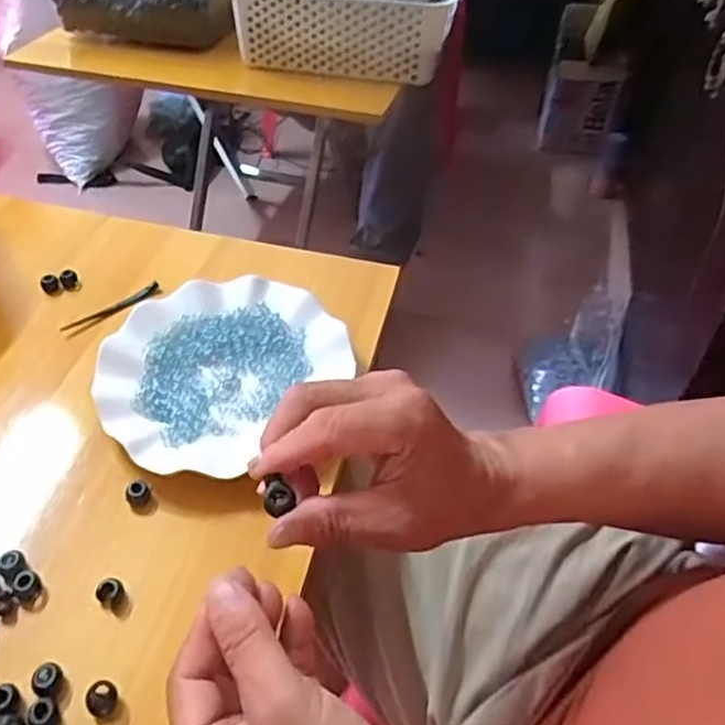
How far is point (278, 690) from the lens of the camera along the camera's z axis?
0.27m

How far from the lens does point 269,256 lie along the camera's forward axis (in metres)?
0.63

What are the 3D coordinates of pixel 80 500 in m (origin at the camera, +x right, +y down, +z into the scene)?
(-0.185, 0.088, 0.434)

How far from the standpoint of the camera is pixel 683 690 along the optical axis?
1.059 ft

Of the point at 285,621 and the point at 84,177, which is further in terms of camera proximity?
the point at 84,177

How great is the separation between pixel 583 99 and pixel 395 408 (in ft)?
5.43

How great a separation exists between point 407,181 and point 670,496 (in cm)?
124.6

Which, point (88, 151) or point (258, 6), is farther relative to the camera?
point (88, 151)

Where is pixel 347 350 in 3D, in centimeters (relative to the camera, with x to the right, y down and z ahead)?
(-1.4, -1.1, 50.5)

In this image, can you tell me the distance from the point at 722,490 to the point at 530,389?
739 millimetres

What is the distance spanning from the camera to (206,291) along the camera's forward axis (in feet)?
1.77

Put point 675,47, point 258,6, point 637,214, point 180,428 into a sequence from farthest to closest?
point 637,214, point 675,47, point 258,6, point 180,428

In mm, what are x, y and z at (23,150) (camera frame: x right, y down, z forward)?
(-881, -550, 1602)

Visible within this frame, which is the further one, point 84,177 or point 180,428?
point 84,177

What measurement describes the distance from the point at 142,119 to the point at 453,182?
867 millimetres

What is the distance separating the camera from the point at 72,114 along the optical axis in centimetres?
154.6

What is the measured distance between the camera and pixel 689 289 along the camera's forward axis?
122.6 centimetres

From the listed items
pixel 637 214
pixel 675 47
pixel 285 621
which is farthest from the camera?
pixel 637 214

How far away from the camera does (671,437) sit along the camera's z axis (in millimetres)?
407

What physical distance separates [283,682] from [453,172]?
1456mm

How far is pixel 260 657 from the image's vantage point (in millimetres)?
279

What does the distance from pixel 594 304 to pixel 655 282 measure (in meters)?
0.15

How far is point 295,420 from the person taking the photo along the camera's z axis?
33.1cm
